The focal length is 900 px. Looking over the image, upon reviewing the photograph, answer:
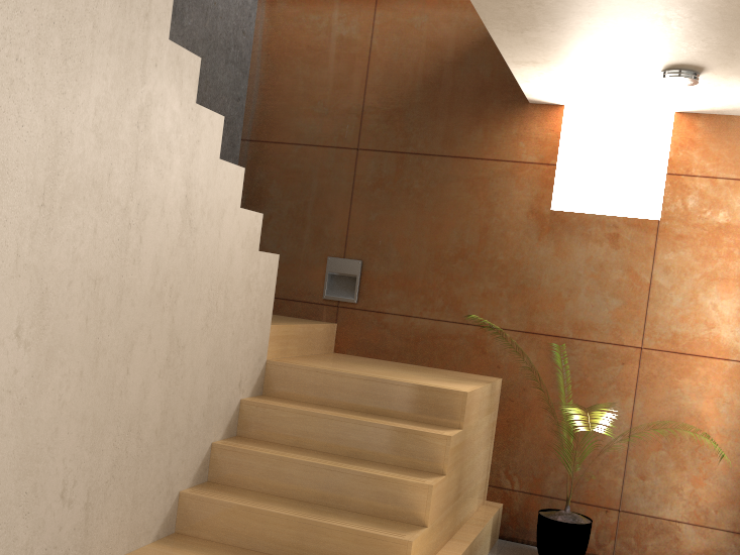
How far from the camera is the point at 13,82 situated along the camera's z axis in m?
2.62

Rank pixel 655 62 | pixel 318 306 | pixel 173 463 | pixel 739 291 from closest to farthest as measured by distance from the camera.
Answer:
1. pixel 173 463
2. pixel 655 62
3. pixel 739 291
4. pixel 318 306

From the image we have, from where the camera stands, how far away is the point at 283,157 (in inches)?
223

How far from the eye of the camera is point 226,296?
405cm

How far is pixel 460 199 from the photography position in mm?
5301

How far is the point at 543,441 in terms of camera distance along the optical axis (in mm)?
5092

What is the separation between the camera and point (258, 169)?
18.7 ft

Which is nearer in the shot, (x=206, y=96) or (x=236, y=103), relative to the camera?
(x=206, y=96)

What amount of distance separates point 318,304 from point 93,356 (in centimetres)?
250

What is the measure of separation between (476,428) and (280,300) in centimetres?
166

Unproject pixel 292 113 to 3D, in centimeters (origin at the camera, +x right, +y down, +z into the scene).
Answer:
(-49, -103, 565)

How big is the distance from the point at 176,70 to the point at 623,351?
9.54ft

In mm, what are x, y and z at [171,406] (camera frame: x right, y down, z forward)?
(-822, 532, 3683)

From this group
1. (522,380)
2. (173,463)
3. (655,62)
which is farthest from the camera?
(522,380)

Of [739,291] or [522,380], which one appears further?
[522,380]

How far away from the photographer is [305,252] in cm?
559

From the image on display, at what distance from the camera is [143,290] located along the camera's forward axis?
134 inches

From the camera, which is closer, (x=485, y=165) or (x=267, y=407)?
(x=267, y=407)

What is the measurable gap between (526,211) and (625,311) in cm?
80

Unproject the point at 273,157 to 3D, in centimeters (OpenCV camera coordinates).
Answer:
(-61, -75, 568)

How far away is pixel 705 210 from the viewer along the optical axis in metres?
4.89

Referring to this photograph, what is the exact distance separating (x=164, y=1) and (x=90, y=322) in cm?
120

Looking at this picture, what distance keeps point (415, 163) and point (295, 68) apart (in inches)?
39.6
